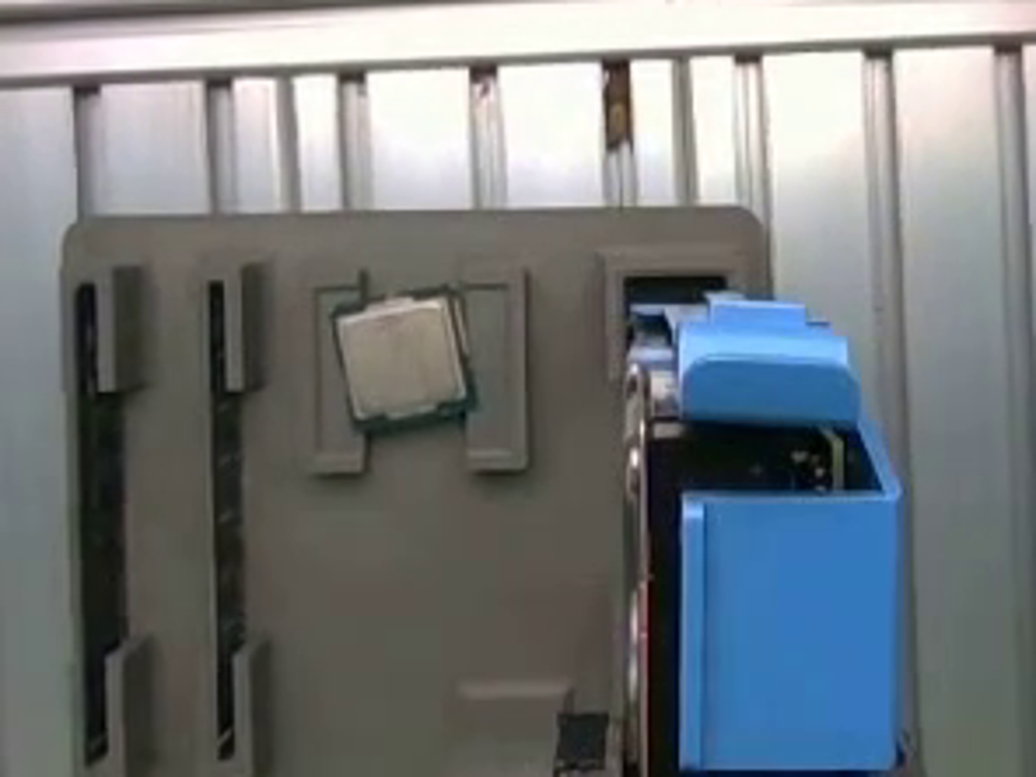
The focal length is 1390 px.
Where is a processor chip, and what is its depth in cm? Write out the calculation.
Location: (404, 355)
Endpoints: (395, 300), (415, 421)
Apparent size = sqrt((415 - 395)^2 + (421 - 300)^2) = 123 px
True size ≈ 3.5 cm
Depth = focal length * true size / apparent size = 1390 * 3.5 / 123 = 39.6 cm
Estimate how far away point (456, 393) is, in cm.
39.8
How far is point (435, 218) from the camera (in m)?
0.41
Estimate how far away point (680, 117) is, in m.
0.42
